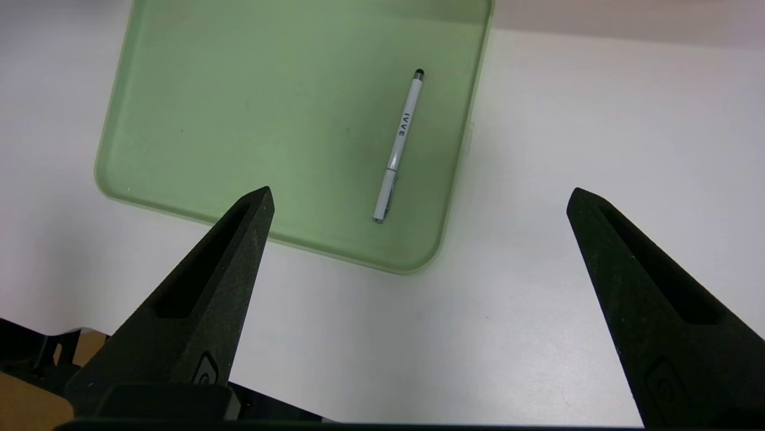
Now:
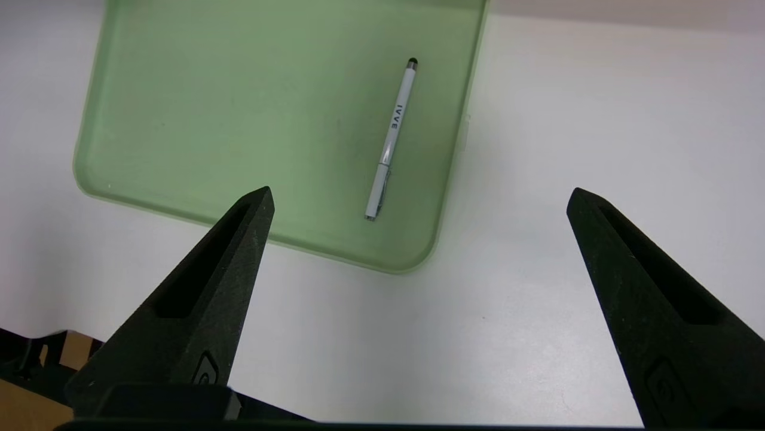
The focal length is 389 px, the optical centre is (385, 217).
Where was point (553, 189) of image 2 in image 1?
[555, 192]
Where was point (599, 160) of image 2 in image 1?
[597, 166]
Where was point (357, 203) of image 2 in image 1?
[364, 206]
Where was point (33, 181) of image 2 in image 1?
[56, 184]
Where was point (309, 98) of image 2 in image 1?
[321, 106]
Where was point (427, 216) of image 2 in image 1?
[432, 218]
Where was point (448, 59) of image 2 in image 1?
[453, 70]
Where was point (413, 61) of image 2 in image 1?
[420, 72]
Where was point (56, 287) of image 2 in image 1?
[74, 285]
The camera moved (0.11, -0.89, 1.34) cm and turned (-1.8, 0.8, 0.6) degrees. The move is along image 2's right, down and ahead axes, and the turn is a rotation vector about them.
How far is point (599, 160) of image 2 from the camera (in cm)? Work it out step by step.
Match in image 1: (597, 166)
Lens distortion: small
Corrected for the turn = (597, 166) rotated by (1.8, -0.8, -0.6) degrees = (590, 152)
Disparity in x = 590 - 599 = -9 px, too small to triangulate
Depth: about 29.3 cm
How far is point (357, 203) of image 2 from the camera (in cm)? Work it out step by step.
Match in image 1: (364, 206)
Lens distortion: small
Corrected for the turn = (364, 206) rotated by (1.8, -0.8, -0.6) degrees = (358, 194)
Disparity in y = 194 - 203 = -9 px, too small to triangulate
Depth: about 33.5 cm
